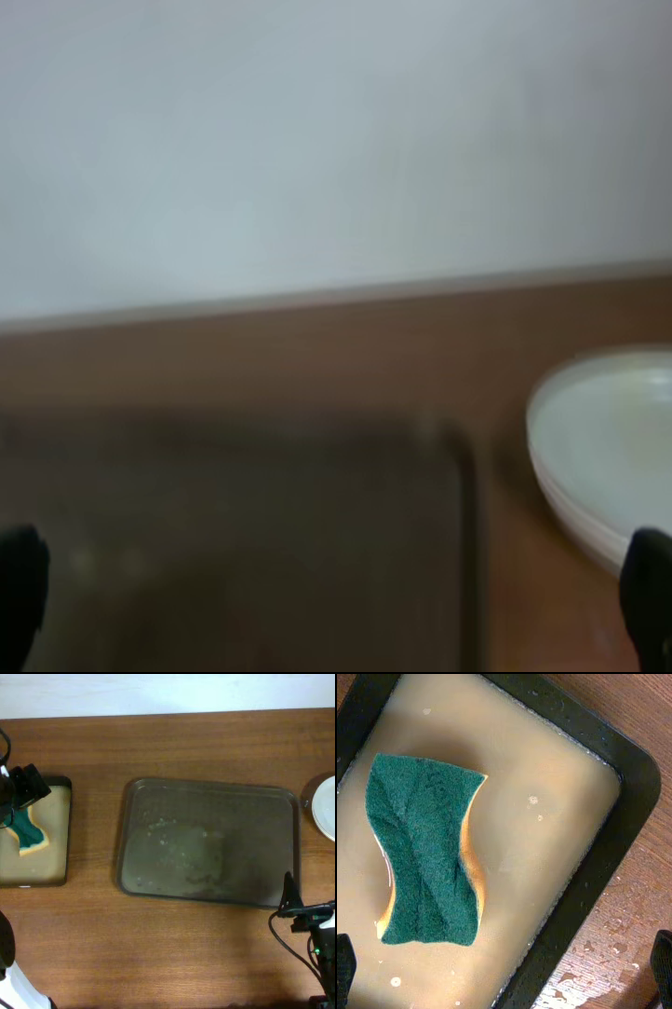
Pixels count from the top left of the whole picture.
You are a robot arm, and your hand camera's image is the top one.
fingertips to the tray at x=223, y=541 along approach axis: 7.6 inches.
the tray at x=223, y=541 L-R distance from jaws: Left 2.5 inches.
